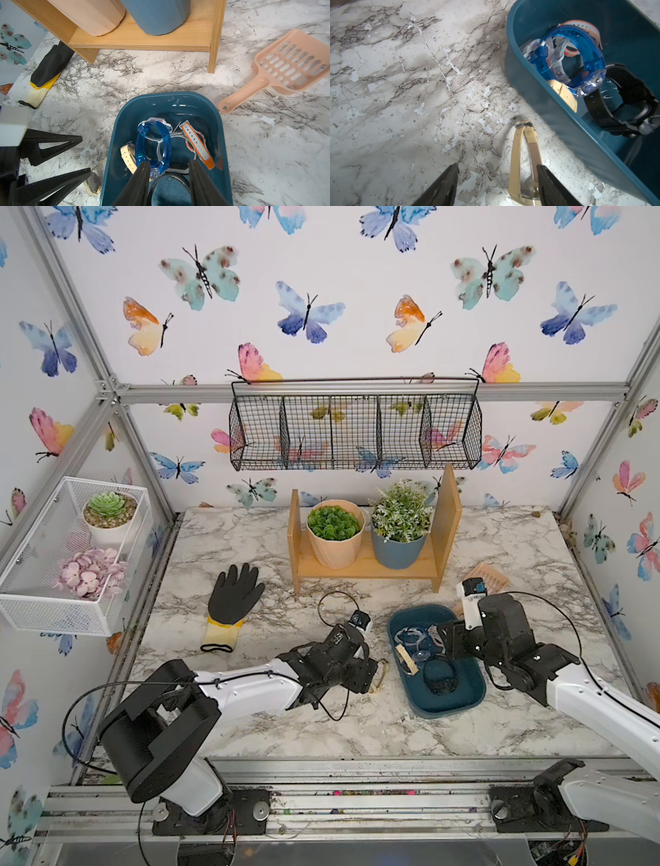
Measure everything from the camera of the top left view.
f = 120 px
fingertip-to-peach scoop located at (x=288, y=69) lateral offset: right by 223 millimetres
gripper advance to level with the peach scoop located at (x=288, y=69): 152 millimetres
